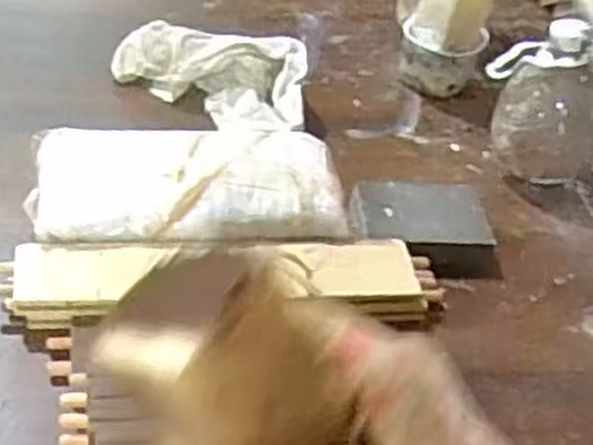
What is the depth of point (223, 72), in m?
0.747
